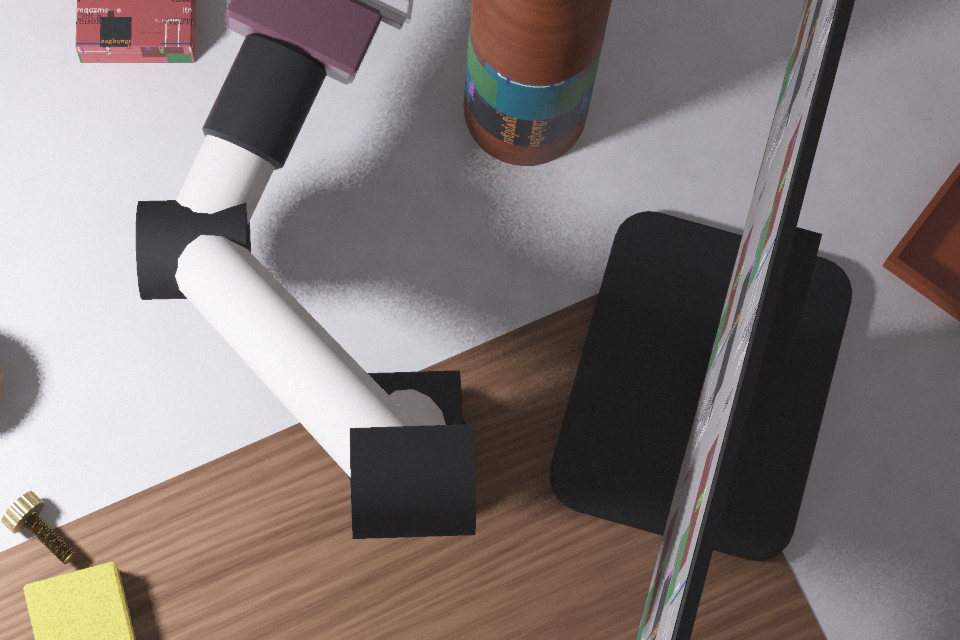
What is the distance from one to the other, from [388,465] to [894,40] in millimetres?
596

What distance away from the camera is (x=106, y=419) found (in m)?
1.667

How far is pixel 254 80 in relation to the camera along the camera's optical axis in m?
1.570

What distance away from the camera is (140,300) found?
1.691 metres

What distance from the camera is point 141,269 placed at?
5.106ft

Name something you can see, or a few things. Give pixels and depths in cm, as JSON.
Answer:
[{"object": "bolt", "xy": [30, 519], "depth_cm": 162.6}]

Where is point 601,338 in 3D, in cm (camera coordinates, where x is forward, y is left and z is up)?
(168.3, -8.3, -1.3)

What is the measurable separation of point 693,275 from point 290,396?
36.3 cm

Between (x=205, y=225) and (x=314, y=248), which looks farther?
(x=314, y=248)

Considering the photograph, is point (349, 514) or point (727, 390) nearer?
point (727, 390)

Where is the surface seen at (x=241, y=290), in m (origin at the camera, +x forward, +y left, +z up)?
(1.512, 0.147, 0.018)

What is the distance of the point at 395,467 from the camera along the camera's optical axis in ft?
4.499

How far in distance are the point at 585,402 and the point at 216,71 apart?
1.163ft

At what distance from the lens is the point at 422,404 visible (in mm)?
1511

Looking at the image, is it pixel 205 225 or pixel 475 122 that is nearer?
pixel 205 225

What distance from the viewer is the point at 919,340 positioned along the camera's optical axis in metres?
1.702

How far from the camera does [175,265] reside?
5.107ft

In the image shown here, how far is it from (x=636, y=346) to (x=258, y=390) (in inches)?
10.26
